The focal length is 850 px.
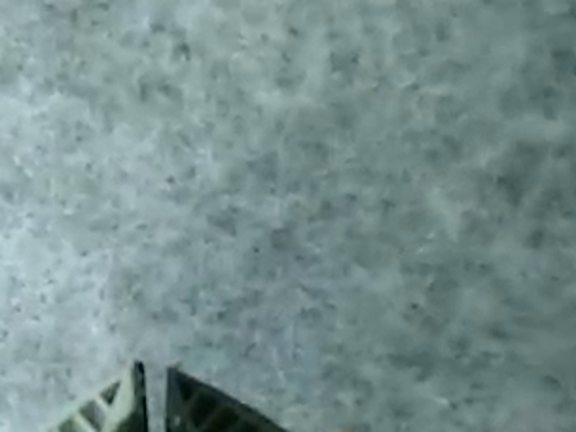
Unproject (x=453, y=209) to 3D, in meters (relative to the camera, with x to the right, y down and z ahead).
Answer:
(0.025, -0.001, 0.130)

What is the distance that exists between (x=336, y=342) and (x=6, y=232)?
5.4 cm

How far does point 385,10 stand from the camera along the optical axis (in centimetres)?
12.5

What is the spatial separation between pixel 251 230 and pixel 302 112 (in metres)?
0.019

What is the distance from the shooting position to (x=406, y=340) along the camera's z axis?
13.4 centimetres

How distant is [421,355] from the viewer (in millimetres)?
134

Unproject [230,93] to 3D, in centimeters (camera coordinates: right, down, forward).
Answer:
(-0.9, -1.8, 12.7)

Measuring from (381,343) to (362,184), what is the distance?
0.083 feet

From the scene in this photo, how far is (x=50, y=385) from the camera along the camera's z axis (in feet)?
0.437

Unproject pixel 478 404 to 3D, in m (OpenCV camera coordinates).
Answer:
(0.030, 0.030, 0.136)

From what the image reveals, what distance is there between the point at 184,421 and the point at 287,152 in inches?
1.67

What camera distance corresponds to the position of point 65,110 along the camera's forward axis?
0.126m

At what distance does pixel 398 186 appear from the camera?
5.10 inches

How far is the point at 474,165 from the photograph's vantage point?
0.129 meters

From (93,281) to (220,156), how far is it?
28mm

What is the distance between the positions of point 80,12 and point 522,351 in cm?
8.4

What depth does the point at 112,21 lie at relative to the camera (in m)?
0.124

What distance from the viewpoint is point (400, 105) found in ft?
0.419
